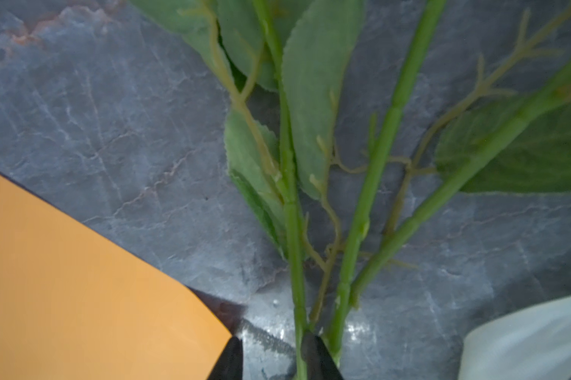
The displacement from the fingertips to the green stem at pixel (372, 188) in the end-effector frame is 4 cm right, 5 cm up and 2 cm forward.
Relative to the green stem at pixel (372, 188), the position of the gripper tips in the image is lower.
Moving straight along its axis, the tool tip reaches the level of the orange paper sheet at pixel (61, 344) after 3 cm.
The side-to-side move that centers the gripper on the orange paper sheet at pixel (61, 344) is 11 cm left.
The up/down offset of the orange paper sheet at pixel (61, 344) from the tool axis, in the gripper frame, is 3 cm down.
